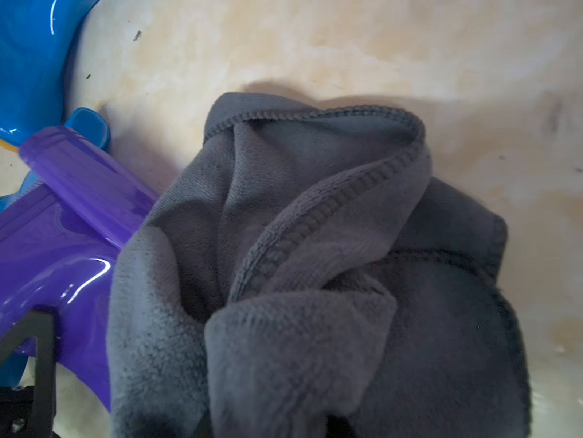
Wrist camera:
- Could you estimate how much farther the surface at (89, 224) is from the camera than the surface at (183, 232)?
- 0.048 meters
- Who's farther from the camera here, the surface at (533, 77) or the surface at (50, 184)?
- the surface at (50, 184)
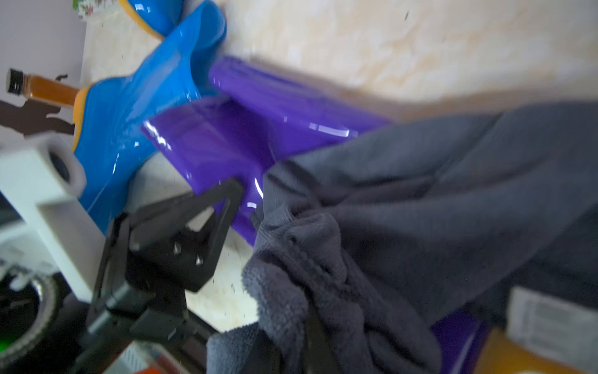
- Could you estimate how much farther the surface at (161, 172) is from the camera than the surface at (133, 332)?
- 0.188 meters
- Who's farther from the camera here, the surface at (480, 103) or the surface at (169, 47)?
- the surface at (169, 47)
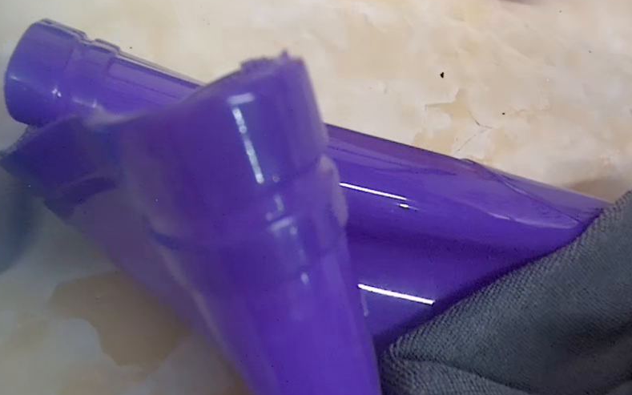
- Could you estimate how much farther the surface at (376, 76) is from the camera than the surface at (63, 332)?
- 0.090 meters
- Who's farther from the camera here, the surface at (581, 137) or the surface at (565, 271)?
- the surface at (581, 137)
